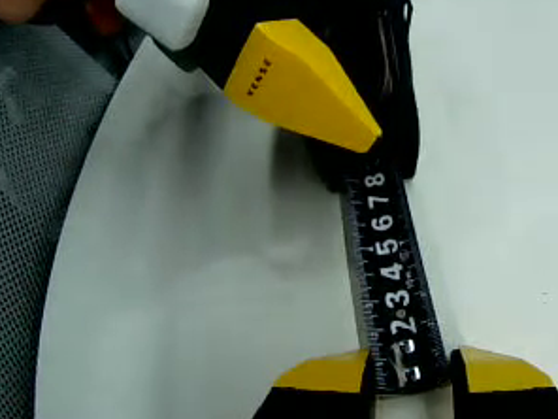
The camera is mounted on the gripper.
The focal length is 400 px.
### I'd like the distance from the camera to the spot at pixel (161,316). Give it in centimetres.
16.6 cm.

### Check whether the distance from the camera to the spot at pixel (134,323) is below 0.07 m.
No.

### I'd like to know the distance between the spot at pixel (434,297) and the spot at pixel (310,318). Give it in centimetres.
4.6 cm.

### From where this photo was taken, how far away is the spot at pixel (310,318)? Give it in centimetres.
14.4 cm.

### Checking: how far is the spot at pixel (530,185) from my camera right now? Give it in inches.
5.5 in.

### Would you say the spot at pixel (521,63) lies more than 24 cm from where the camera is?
No.

